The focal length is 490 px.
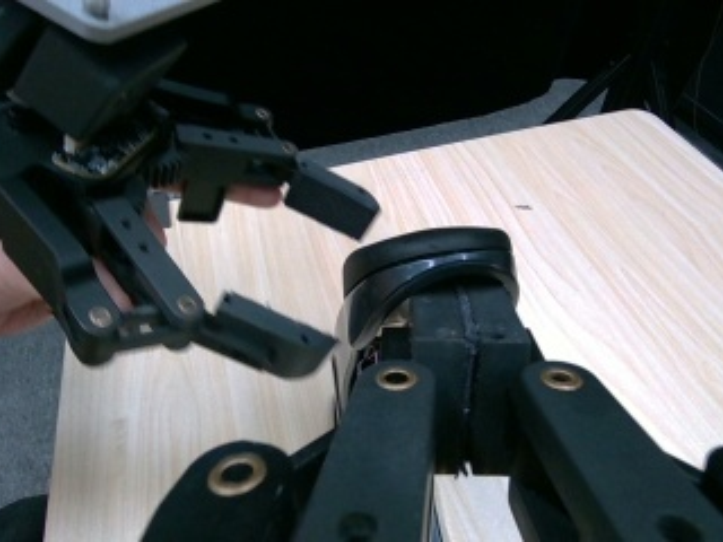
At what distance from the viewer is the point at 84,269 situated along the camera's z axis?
15.0cm

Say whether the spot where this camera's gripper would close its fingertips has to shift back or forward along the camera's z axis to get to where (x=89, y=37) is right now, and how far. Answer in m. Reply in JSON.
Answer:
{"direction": "forward", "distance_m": 0.031}

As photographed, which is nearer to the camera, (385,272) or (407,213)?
(385,272)

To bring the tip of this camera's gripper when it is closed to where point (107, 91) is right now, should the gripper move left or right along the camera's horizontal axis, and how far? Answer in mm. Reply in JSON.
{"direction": "left", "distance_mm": 95}

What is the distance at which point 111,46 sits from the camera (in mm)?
155

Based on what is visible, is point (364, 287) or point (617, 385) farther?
point (617, 385)

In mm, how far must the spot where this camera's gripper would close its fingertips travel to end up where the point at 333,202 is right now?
120

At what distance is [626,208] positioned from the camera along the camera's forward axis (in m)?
0.43

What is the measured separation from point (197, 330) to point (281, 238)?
0.27 meters

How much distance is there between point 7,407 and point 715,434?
117.9cm

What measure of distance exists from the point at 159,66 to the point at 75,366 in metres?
0.26

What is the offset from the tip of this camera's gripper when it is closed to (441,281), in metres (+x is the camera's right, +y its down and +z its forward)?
(-0.001, -0.004, -0.002)

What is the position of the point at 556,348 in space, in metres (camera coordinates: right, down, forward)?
(0.141, 0.056, 0.341)

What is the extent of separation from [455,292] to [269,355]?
81 mm

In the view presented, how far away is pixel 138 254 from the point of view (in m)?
0.16

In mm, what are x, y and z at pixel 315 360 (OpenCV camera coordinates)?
(-15, 30, 165)

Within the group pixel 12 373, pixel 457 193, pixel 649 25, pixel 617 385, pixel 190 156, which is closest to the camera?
pixel 190 156

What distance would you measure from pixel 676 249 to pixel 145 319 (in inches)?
16.34

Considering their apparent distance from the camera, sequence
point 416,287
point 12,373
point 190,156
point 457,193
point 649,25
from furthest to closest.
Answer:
point 649,25 → point 12,373 → point 457,193 → point 190,156 → point 416,287

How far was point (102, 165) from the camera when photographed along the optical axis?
16.6cm

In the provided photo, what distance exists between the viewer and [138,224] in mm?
162

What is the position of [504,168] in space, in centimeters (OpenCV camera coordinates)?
(14.3, -10.2, 47.6)

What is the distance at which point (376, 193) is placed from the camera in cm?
45.7

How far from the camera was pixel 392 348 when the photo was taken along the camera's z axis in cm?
9.0

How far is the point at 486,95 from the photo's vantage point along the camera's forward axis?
155.7cm

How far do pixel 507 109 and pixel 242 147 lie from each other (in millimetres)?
1629

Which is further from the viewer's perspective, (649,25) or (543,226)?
(649,25)
